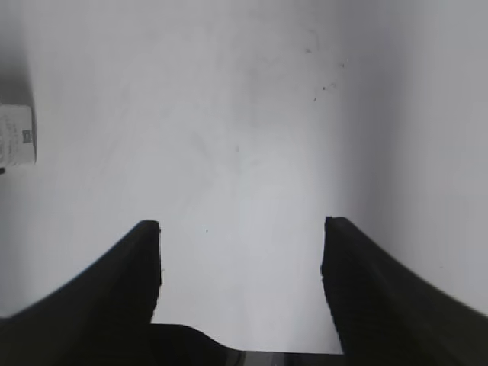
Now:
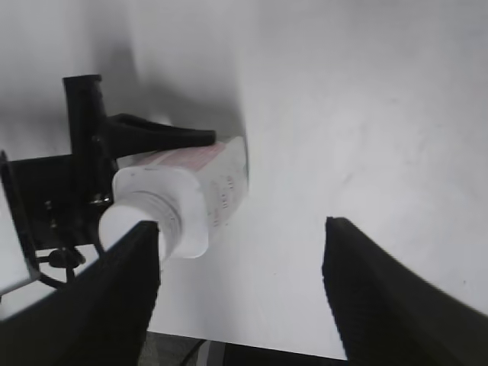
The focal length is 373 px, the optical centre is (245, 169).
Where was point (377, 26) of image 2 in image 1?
[125, 26]
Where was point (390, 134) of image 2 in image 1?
[144, 110]
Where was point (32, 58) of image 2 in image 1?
out of view
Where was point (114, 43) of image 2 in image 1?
out of view
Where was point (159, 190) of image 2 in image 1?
out of view
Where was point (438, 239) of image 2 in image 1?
[190, 197]
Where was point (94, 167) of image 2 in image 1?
out of view
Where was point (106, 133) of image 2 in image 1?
out of view
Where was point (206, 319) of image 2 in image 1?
[10, 300]
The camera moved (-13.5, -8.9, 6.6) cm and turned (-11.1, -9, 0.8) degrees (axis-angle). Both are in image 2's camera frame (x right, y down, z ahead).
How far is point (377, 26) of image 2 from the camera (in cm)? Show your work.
In image 1: (125, 26)
Lens distortion: small
With the camera's turn undone = (125, 26) rotated by (11.1, 9, -0.8) degrees = (176, -55)
Parallax in x = 176 − 377 = -201 px
Pixels from centre = 176 − 245 = -69 px
Depth = (focal length × move right − pixels from centre × move ahead) ÷ parallax = (373 × (-13.5) − (-69) × 6.6) ÷ (-201) = (-5035.5 − (-455.4)) ÷ (-201) = -4580.1 ÷ (-201) = 22.8 cm
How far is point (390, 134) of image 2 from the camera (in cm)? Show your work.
In image 1: (144, 110)
Lens distortion: small
With the camera's turn undone = (144, 110) rotated by (11.1, 9, -0.8) degrees = (200, 37)
Parallax in x = 200 − 390 = -190 px
Pixels from centre = 200 − 245 = -45 px
Depth = (focal length × move right − pixels from centre × move ahead) ÷ parallax = (373 × (-13.5) − (-45) × 6.6) ÷ (-190) = (-5035.5 − (-297)) ÷ (-190) = -4738.5 ÷ (-190) = 24.9 cm
